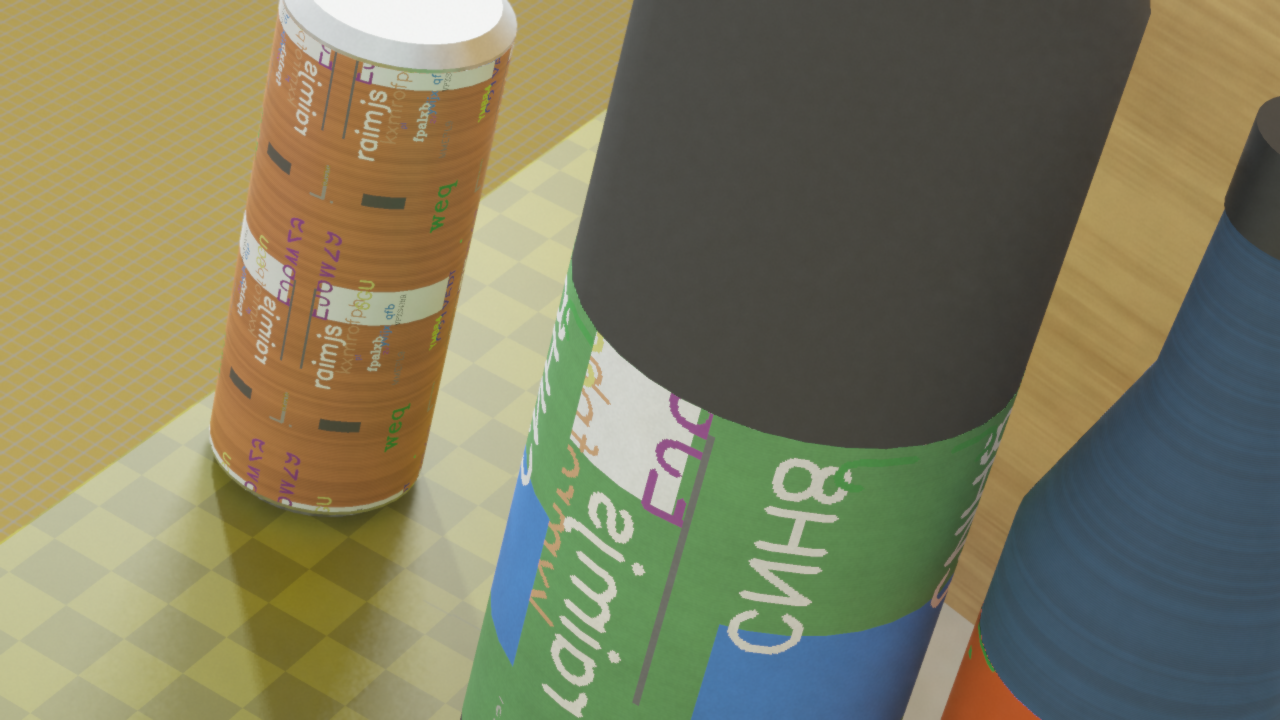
How far is the can @ [355, 245] from where the picture was taken in inches?
Roughly 27.3 in.

the depth at the surface at [213, 662] in inches?
Roughly 27.3 in from the viewpoint.

what is distance of the surface at [113, 149] to the camera
Give it in inches.
Its depth is about 97.6 in.

What is the distance between the camera and the surface at [74, 449] in inches?
Its depth is about 85.2 in.

